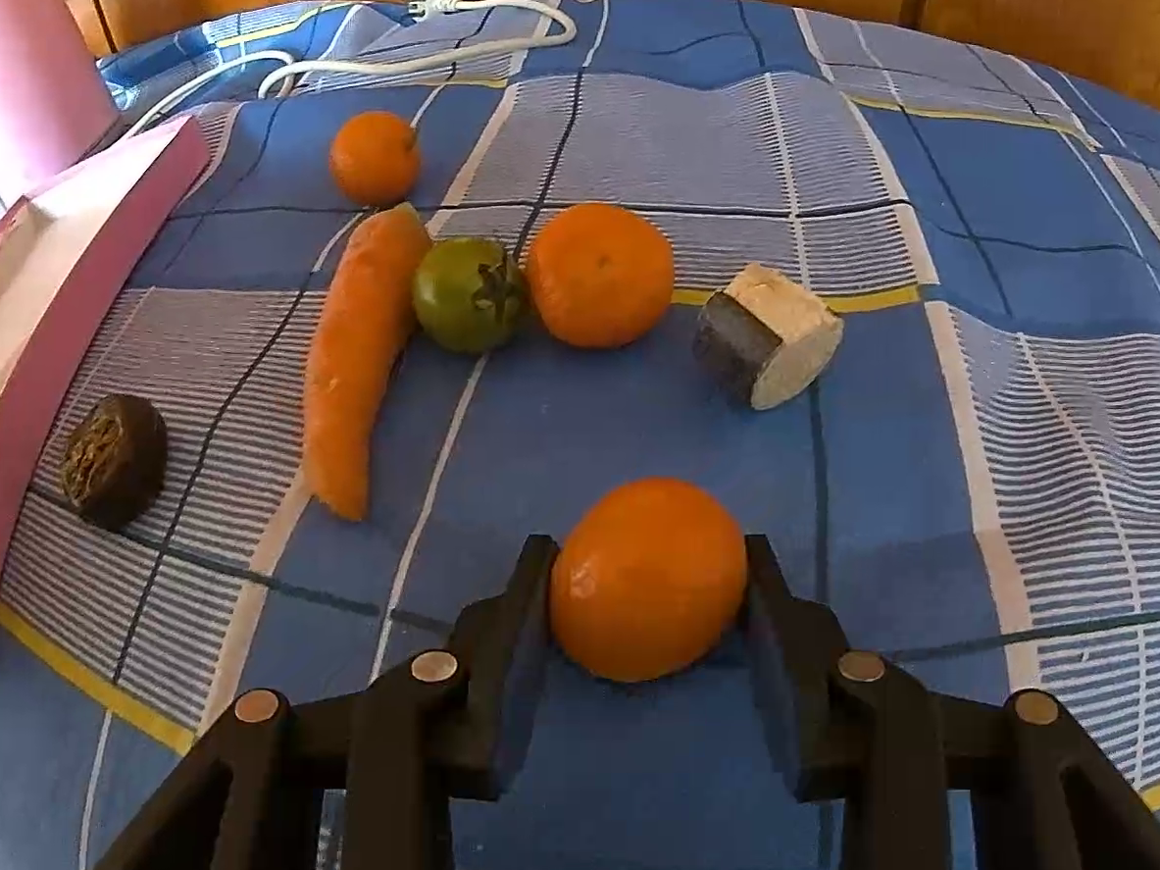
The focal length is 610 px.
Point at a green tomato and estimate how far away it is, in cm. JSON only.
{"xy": [467, 293], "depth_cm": 15.0}
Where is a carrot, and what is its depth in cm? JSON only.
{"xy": [360, 352], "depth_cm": 14.6}
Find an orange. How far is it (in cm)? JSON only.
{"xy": [647, 578], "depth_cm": 9.6}
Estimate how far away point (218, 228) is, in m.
0.22
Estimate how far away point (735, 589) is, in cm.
10.1
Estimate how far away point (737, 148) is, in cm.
23.3
